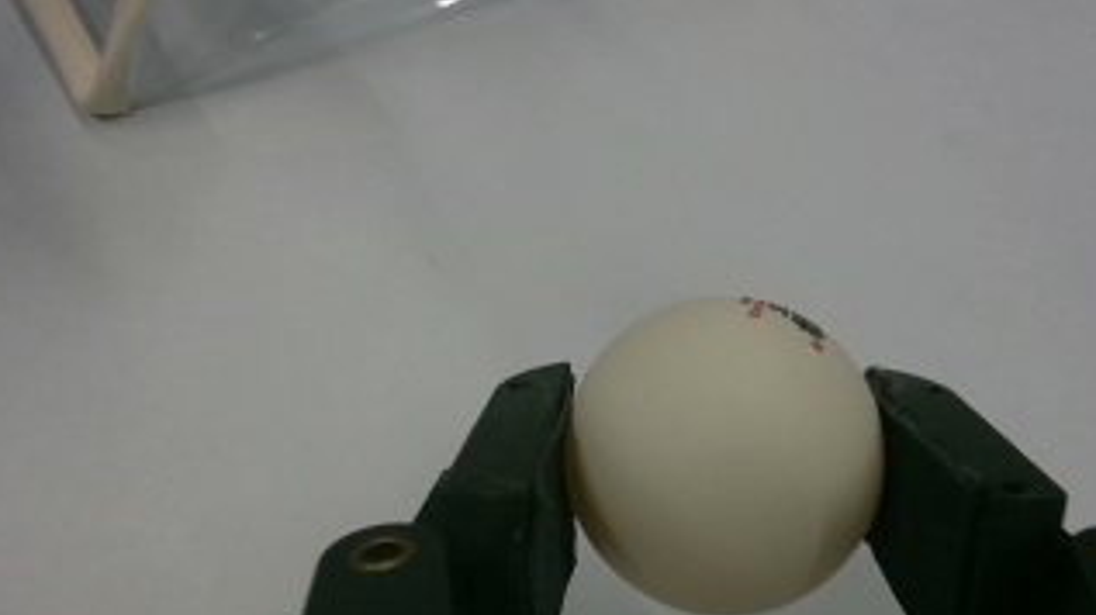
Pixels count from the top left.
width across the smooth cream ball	3.5 centimetres
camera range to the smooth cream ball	7.3 centimetres
